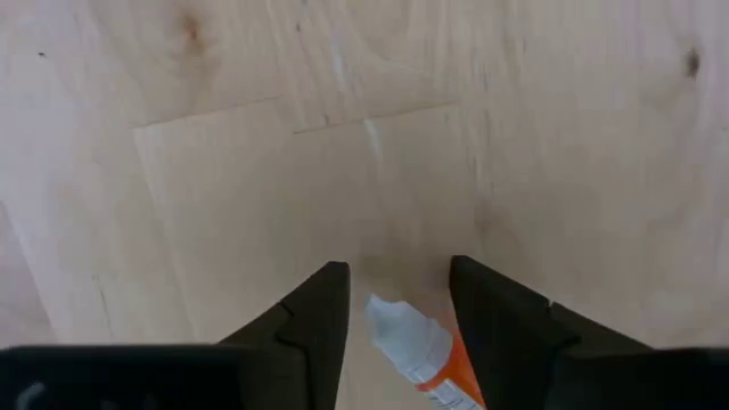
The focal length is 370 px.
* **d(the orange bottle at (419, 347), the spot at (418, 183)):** 5 cm
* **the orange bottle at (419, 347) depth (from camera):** 10 cm
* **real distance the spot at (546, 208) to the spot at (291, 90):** 7 cm
